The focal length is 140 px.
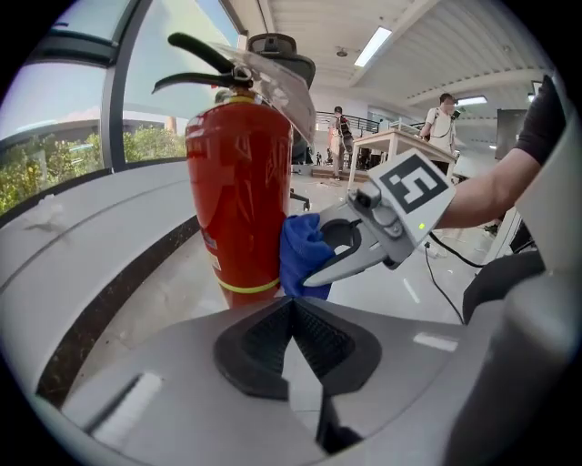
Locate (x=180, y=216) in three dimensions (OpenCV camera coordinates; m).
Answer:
(-0.535, -0.074, 0.574)

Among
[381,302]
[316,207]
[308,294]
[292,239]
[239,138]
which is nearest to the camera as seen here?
[239,138]

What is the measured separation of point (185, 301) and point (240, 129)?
0.476m

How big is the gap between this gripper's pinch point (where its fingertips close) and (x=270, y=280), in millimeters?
67

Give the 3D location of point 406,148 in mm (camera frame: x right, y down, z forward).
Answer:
(1251, -880, 1068)

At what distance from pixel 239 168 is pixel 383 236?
15.6cm

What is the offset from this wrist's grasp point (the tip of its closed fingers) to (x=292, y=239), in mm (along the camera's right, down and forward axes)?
(-4, -45, 28)

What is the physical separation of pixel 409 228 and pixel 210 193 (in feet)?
0.601

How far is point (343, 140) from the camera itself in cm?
258.6

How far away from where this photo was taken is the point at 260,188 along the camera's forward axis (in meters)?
0.123

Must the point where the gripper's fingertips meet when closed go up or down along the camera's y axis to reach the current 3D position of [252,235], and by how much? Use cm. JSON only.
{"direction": "up", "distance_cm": 4.9}

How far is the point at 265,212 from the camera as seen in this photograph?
0.135 metres

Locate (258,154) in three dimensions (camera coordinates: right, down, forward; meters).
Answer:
(-0.026, -0.067, 0.110)

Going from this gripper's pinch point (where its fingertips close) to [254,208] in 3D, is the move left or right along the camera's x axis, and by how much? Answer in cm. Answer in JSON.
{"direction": "left", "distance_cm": 4.1}

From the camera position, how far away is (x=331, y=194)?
1.657 m

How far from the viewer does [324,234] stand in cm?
18.0

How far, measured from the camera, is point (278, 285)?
0.179 metres

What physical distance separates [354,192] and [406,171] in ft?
0.205

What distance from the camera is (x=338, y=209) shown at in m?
0.171

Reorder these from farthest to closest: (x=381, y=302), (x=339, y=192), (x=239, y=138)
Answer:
(x=339, y=192), (x=381, y=302), (x=239, y=138)

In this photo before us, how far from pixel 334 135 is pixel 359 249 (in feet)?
11.389

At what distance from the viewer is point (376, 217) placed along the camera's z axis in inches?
5.17

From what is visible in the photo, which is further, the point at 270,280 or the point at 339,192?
the point at 339,192

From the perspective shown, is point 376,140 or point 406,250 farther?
point 376,140

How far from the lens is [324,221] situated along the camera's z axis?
175 mm

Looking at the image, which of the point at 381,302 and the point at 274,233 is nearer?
the point at 274,233

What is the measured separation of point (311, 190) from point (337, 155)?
1.872 meters
